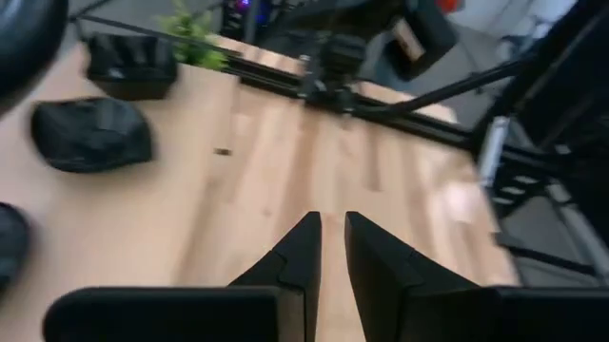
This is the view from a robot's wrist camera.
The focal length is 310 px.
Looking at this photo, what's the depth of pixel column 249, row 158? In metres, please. In camera coordinates, pixel column 249, row 158 has a depth of 0.535 m.
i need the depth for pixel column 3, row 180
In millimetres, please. The camera sees pixel column 3, row 180 at a depth of 235 mm.
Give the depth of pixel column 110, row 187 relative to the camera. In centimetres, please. The camera is separated from pixel column 110, row 187 by 25.6 cm.
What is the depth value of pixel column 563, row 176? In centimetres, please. Pixel column 563, row 176 has a depth from the camera of 74.8 cm.
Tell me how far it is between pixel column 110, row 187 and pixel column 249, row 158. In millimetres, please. A string stretched from pixel column 110, row 187 to pixel column 249, row 158 would measure 289 mm.
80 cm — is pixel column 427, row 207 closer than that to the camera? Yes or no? yes
